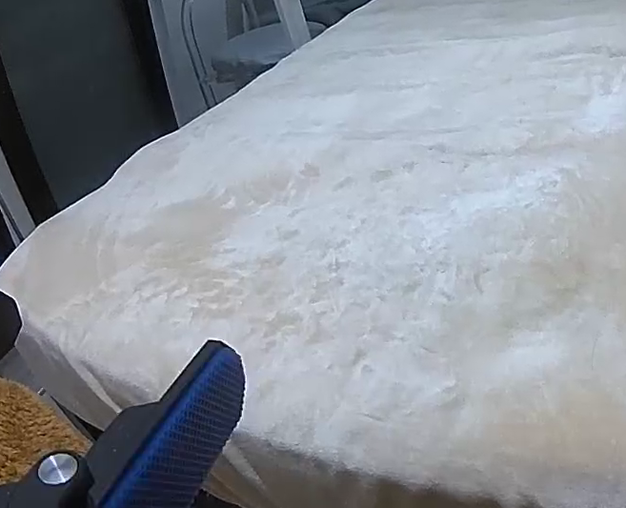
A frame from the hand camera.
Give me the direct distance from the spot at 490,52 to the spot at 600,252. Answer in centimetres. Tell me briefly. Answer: Straight line: 55.3 centimetres.
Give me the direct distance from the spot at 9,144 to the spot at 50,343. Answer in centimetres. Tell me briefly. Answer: Straight line: 113.0 centimetres.
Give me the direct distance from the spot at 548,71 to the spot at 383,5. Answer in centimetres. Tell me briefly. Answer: Straight line: 84.9 centimetres.
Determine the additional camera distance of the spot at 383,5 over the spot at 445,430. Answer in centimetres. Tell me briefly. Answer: 109.7 centimetres.
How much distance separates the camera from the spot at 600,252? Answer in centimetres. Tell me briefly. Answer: Roughly 42.3 centimetres.
